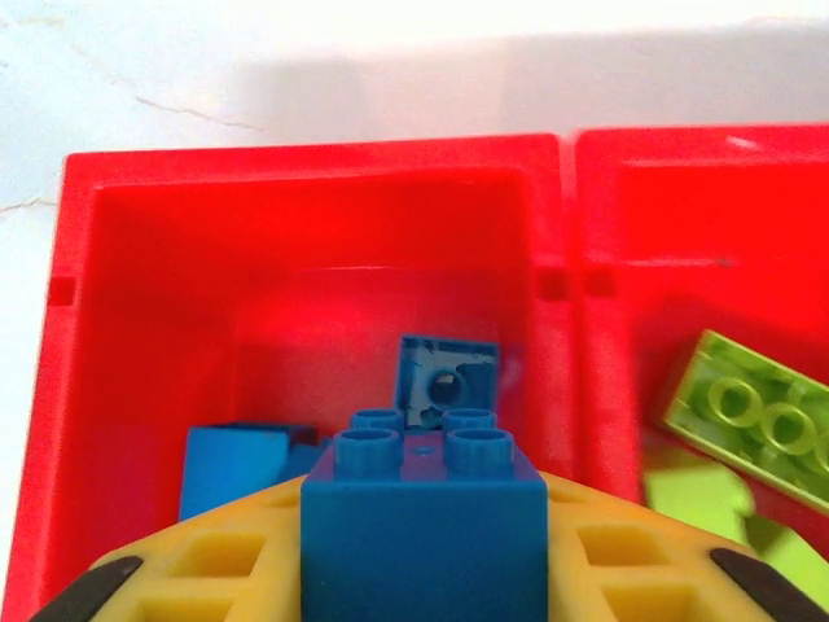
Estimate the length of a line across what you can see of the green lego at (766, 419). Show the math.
Physical size: about 3.2 cm
Edge pixels: (743, 468), (792, 369)
Size in pixels = sqrt((792 - 743)^2 + (468 - 369)^2) = 110 px
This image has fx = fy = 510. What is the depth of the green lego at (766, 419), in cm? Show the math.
Distance = focal length * physical size / size in pixels = 510 * 3.2 / 110 = 14.8 cm
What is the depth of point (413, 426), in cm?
16.3
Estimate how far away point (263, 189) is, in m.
0.124
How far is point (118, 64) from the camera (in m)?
0.220
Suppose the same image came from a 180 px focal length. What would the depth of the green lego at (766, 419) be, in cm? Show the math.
Distance = focal length * physical size / size in pixels = 180 * 3.2 / 110 = 5.2 cm
